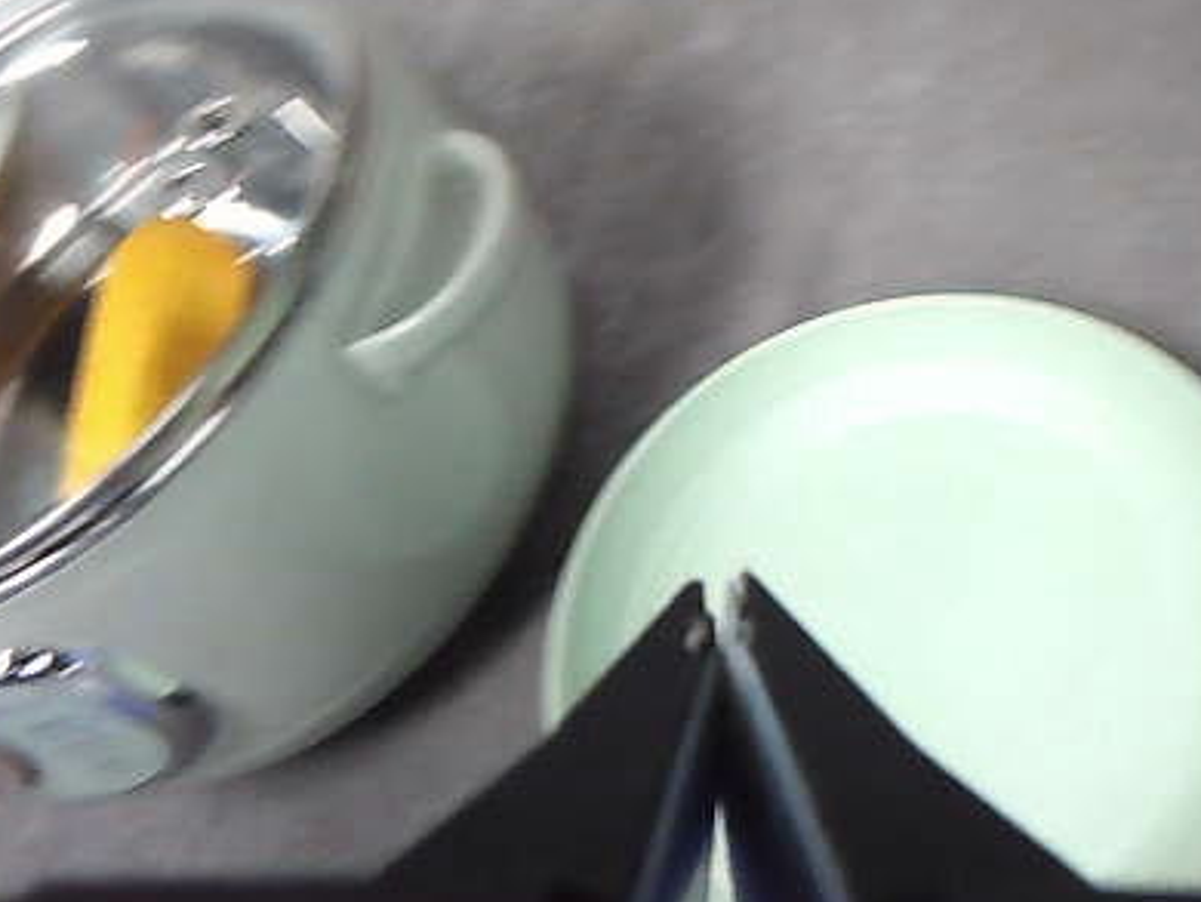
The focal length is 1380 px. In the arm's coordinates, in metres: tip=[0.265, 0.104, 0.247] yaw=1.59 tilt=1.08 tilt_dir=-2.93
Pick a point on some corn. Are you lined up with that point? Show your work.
Corn: at (146, 355)
Where the gripper would land, going straight down: below the picture
Gap right in the picture ≈ -0.235 m
Gap up in the picture ≈ 0.199 m
Picture right, in the arm's axes = (cos(yaw), sin(yaw)) = (cos(1.59), sin(1.59)) = (-0.019, 1.000)
Picture up, in the arm's axes = (-sin(yaw), cos(yaw)) = (-1.000, -0.019)
Move = gap right * picture right + gap up * picture up = -0.235 * (-0.019, 1.000) + 0.199 * (-1.000, -0.019) = (-0.195, -0.239) m
New position = tip + move = (0.265, 0.104) + (-0.195, -0.239) = (0.070, -0.135) m
Distance to move = sqrt((-0.195)^2 + (-0.239)^2) = 0.308 m
Lined up (within 0.02 m)? 0.308 >= 0.02, so no
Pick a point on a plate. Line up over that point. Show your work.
Plate: at (950, 586)
Where the gripper would land, going straight down: below the picture
Gap right in the picture ≈ -0.010 m
Gap up in the picture ≈ 0.125 m
Picture right, in the arm's axes = (cos(yaw), sin(yaw)) = (cos(1.59), sin(1.59)) = (-0.019, 1.000)
Picture up, in the arm's axes = (-sin(yaw), cos(yaw)) = (-1.000, -0.019)
Move = gap right * picture right + gap up * picture up = -0.010 * (-0.019, 1.000) + 0.125 * (-1.000, -0.019) = (-0.125, -0.012) m
New position = tip + move = (0.265, 0.104) + (-0.125, -0.012) = (0.140, 0.092) m
Distance to move = sqrt((-0.125)^2 + (-0.012)^2) = 0.126 m
Lined up before moving (within 0.02 m)? 0.126 >= 0.02, so no
